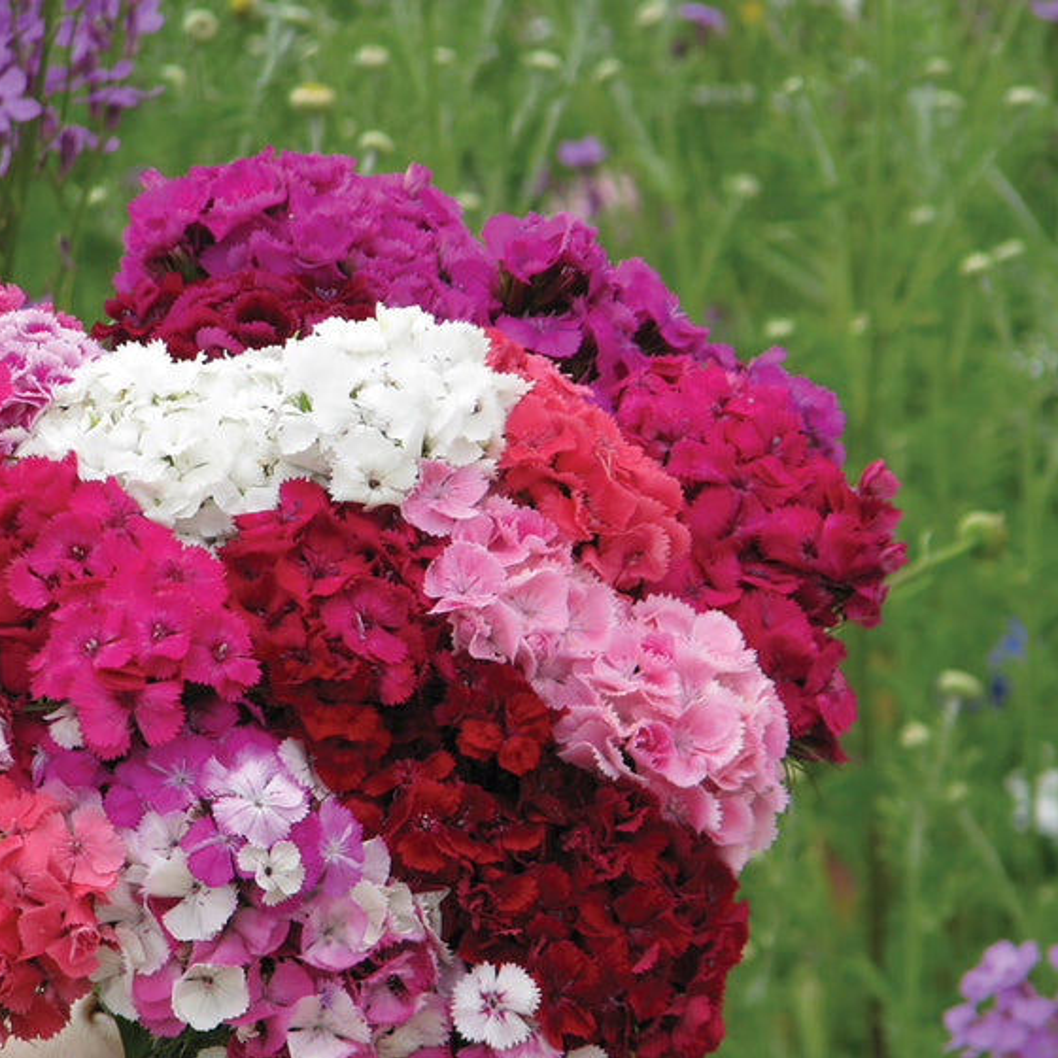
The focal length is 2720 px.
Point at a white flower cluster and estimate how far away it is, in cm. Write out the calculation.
Pixel: (280, 420)
Opposite edges: (16, 450), (526, 386)
Apparent size = √((526 − 16)² + (450 − 386)²) = 514 px
Real size ≈ 11.7 cm
Distance = focal length × real size / apparent size = 2720 × 11.7 / 514 = 61.9 cm
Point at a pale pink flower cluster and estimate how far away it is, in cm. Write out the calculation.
Pixel: (613, 662)
Opposite edges: (412, 492), (779, 809)
Apparent size = √((779 − 412)² + (809 − 492)²) = 485 px
Real size ≈ 10.9 cm
Distance = focal length × real size / apparent size = 2720 × 10.9 / 485 = 61.1 cm
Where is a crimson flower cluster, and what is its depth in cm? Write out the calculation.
Pixel: (771, 529)
Opposite edges: (677, 356), (843, 756)
Apparent size = √((843 − 677)² + (756 − 356)²) = 433 px
Real size ≈ 10.6 cm
Distance = focal length × real size / apparent size = 2720 × 10.6 / 433 = 66.6 cm
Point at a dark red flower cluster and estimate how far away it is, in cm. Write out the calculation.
Pixel: (486, 788)
Opposite edges: (248, 516), (707, 1049)
Apparent size = √((707 − 248)² + (1049 − 516)²) = 703 px
Real size ≈ 15.6 cm
Distance = focal length × real size / apparent size = 2720 × 15.6 / 703 = 60.4 cm
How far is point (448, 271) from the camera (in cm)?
70.6
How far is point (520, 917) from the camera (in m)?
0.598
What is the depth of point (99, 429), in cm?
62.7
